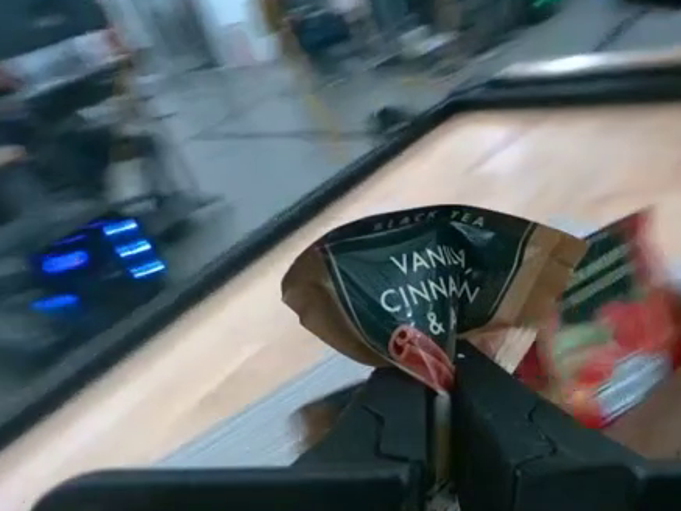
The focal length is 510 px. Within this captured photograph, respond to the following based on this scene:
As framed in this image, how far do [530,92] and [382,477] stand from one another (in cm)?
63.4

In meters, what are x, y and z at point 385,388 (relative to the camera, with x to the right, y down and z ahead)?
(0.007, 0.021, 0.078)

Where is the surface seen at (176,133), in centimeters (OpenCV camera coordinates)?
(-147.2, -110.7, 470.9)

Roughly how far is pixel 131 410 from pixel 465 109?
20.40 inches

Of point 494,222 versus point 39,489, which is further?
point 39,489

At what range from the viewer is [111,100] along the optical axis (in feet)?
9.200

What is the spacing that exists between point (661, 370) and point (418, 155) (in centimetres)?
43.9

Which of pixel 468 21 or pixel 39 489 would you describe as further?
pixel 468 21

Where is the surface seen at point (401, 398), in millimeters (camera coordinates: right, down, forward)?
(9, 21, 75)

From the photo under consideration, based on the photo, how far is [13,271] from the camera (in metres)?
2.402

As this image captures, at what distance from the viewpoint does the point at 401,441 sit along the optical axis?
0.062 m

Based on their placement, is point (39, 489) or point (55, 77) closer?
point (39, 489)

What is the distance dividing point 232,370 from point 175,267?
2.552m

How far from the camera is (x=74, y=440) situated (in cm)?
36.1

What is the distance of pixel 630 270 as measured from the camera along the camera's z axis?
0.184 meters

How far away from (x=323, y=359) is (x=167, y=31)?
195.01 inches

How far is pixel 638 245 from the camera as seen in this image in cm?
18.6

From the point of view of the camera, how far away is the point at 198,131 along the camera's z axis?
4.749 m

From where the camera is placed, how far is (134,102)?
113.16 inches

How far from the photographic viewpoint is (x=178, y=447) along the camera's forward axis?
31.6 cm

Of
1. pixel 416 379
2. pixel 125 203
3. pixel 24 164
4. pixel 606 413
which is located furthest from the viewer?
pixel 125 203

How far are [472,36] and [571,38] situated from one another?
1.035 m

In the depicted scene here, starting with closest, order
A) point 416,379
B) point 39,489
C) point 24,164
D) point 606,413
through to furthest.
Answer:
point 416,379, point 606,413, point 39,489, point 24,164
